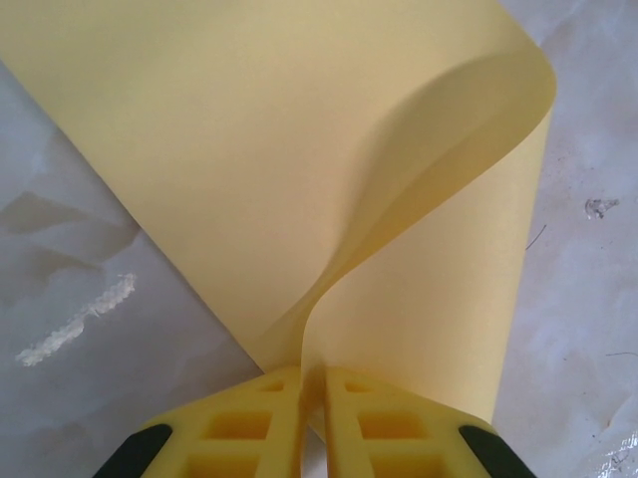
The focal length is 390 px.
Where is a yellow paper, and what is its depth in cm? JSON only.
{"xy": [329, 158], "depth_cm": 9.0}
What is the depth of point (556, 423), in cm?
11.6
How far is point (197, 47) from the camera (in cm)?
8.1
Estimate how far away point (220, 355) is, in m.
0.089
